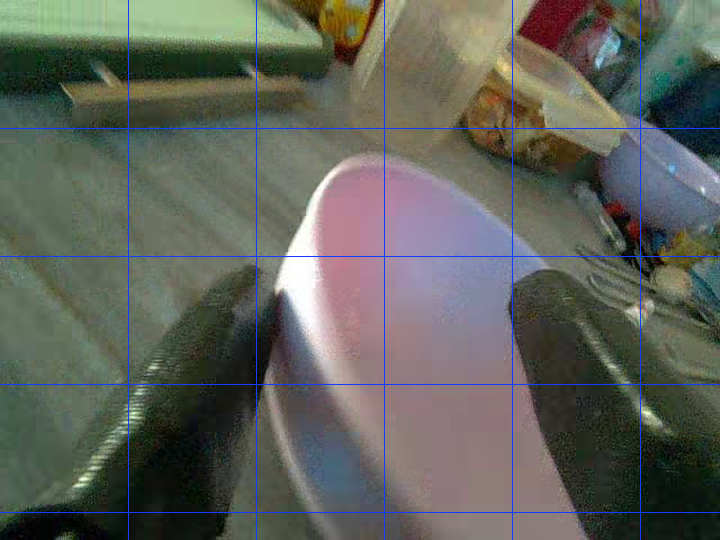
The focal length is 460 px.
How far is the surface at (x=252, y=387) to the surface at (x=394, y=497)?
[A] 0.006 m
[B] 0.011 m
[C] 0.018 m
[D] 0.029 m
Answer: [D] 0.029 m
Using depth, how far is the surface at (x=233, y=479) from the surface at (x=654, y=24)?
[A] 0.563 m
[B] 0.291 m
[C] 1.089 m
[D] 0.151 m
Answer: [A] 0.563 m
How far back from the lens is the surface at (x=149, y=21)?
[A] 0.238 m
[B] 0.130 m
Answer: [A] 0.238 m
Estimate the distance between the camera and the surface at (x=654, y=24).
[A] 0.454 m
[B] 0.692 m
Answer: [A] 0.454 m
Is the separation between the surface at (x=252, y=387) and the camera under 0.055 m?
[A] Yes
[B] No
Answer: [B] No
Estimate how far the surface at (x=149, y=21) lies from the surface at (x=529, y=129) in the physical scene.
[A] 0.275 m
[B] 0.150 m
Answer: [A] 0.275 m
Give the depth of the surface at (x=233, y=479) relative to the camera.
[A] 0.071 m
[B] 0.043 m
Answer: [A] 0.071 m
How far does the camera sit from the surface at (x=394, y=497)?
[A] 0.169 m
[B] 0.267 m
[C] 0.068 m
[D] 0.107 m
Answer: [C] 0.068 m
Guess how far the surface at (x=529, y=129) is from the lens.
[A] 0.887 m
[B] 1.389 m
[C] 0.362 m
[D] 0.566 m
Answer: [C] 0.362 m
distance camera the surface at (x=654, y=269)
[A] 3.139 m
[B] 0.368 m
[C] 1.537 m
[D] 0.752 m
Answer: [B] 0.368 m
